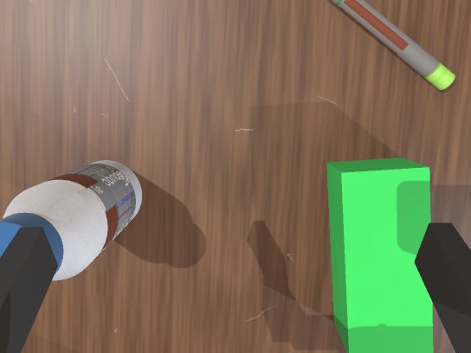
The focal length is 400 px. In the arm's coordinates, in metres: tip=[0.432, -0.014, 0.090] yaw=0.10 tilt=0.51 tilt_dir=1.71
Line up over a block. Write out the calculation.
Block: pixel (379, 254)
Where the gripper would land: (239, 166)
Offset right in the image ≈ 0.074 m
Offset up in the image ≈ -0.043 m
Image right, in the arm's axes = (cos(yaw), sin(yaw)) = (cos(0.10), sin(0.10)) = (0.995, 0.100)
Image up, in the arm's axes = (-sin(yaw), cos(yaw)) = (-0.100, 0.995)
Move = offset right * image right + offset up * image up = 0.074 * (0.995, 0.100) + (-0.043) * (-0.100, 0.995) = (0.078, -0.035) m
Target = tip + move = (0.432, -0.014) + (0.078, -0.035) = (0.510, -0.049) m
Distance to move = sqrt(0.078^2 + (-0.035)^2) = 0.085 m
Lined up before the move (within 0.02 m)? 0.085 >= 0.02, so no
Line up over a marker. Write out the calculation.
Marker: pixel (370, 19)
Where the gripper would land: (239, 166)
Offset right in the image ≈ 0.074 m
Offset up in the image ≈ 0.085 m
Image right, in the arm's axes = (cos(yaw), sin(yaw)) = (cos(0.10), sin(0.10)) = (0.995, 0.100)
Image up, in the arm's axes = (-sin(yaw), cos(yaw)) = (-0.100, 0.995)
Move = offset right * image right + offset up * image up = 0.074 * (0.995, 0.100) + 0.085 * (-0.100, 0.995) = (0.065, 0.092) m
Target = tip + move = (0.432, -0.014) + (0.065, 0.092) = (0.497, 0.078) m
Distance to move = sqrt(0.065^2 + 0.092^2) = 0.113 m
Lined up before the move (within 0.02 m)? 0.113 >= 0.02, so no
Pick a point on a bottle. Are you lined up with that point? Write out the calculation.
Bottle: pixel (65, 217)
Where the gripper would land: (239, 166)
Offset right in the image ≈ -0.071 m
Offset up in the image ≈ -0.007 m
Image right, in the arm's axes = (cos(yaw), sin(yaw)) = (cos(0.10), sin(0.10)) = (0.995, 0.100)
Image up, in the arm's axes = (-sin(yaw), cos(yaw)) = (-0.100, 0.995)
Move = offset right * image right + offset up * image up = -0.071 * (0.995, 0.100) + (-0.007) * (-0.100, 0.995) = (-0.070, -0.014) m
Target = tip + move = (0.432, -0.014) + (-0.070, -0.014) = (0.362, -0.028) m
Distance to move = sqrt((-0.070)^2 + (-0.014)^2) = 0.071 m
Lined up (within 0.02 m)? 0.071 >= 0.02, so no
